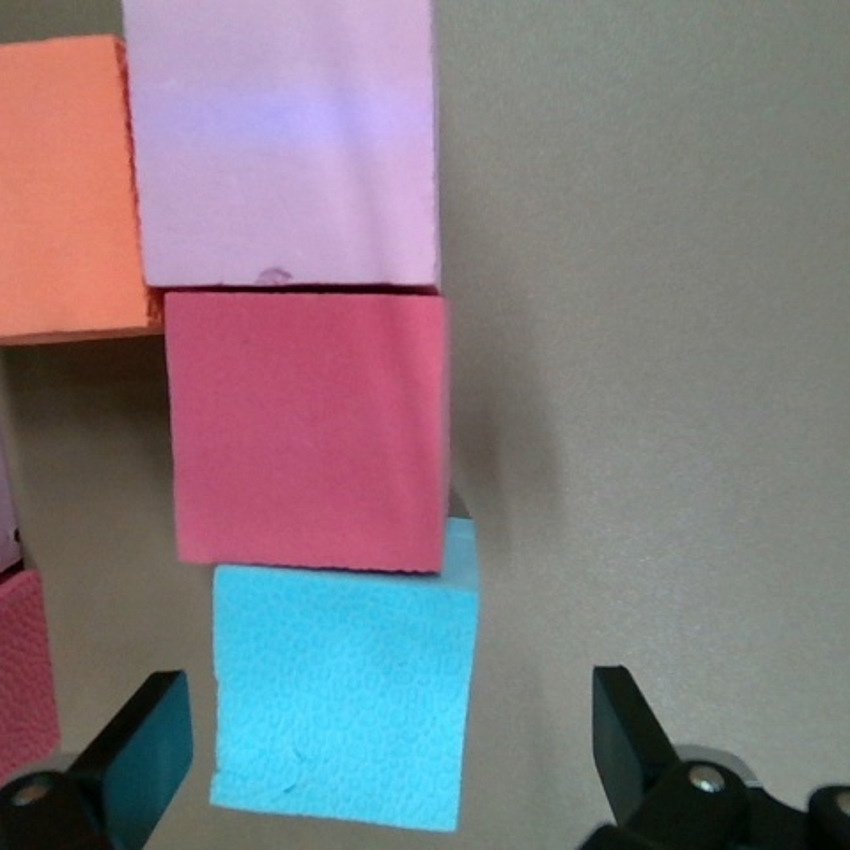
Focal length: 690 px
**Tell me how to nudge the arm so it's aiming right at the pink foam cube near 310,424.**
Left: 0.016m, up: 0.062m.

**Along the viewing direction, how far away is the pink foam cube near 310,424?**
0.146m.

